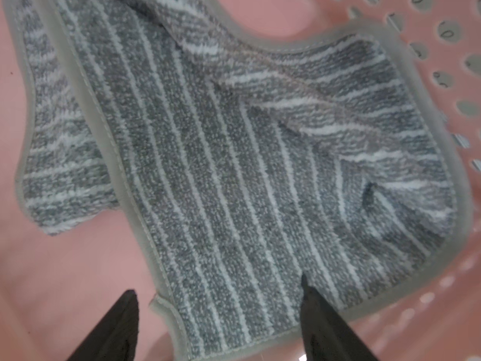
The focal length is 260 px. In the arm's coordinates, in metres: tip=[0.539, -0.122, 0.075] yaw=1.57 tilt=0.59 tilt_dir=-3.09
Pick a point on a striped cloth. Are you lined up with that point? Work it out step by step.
Striped cloth: at (284, 169)
Going straight down, the gripper lands at: (221, 273)
Offset right in the picture ≈ 0.031 m
Offset up in the picture ≈ 0.049 m
Picture right, in the arm's axes = (cos(yaw), sin(yaw)) = (cos(1.57), sin(1.57)) = (0.001, 1.000)
Picture up, in the arm's axes = (-sin(yaw), cos(yaw)) = (-1.000, 0.001)
Move = offset right * picture right + offset up * picture up = 0.031 * (0.001, 1.000) + 0.049 * (-1.000, 0.001) = (-0.049, 0.031) m
Target = tip + move = (0.539, -0.122) + (-0.049, 0.031) = (0.490, -0.091) m
Length of the move = sqrt((-0.049)^2 + 0.031^2) = 0.058 m
Lined up (within 0.02 m)? 0.058 >= 0.02, so no
